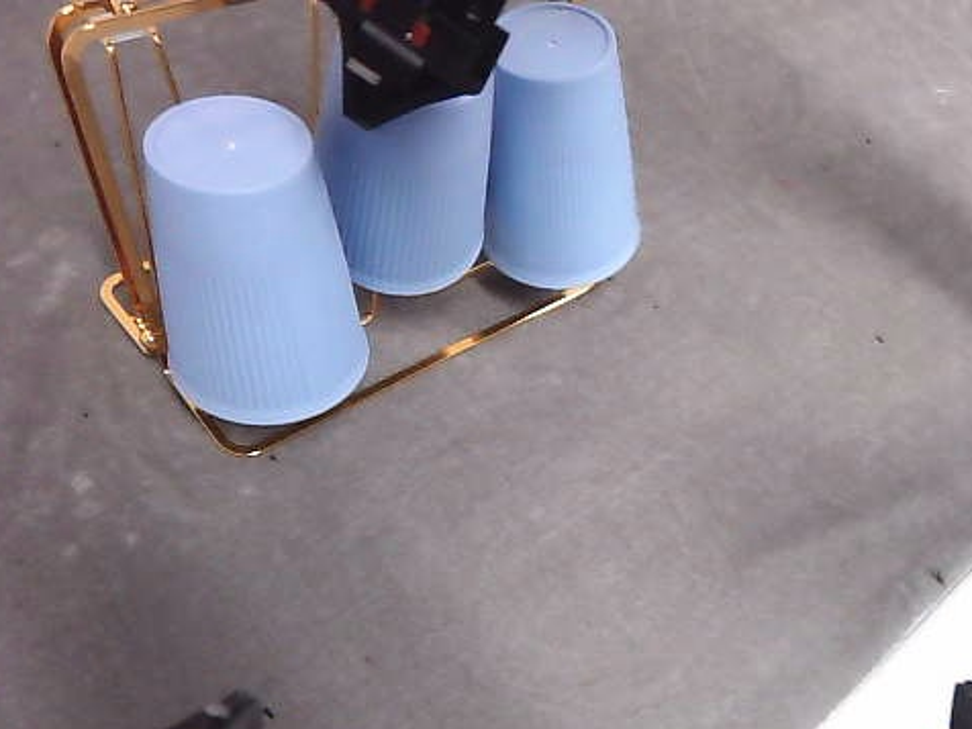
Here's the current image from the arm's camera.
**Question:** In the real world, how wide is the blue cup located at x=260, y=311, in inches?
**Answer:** 3 inches

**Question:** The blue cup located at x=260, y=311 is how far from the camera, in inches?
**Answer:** 14 inches

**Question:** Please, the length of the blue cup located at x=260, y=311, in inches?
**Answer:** 5 inches

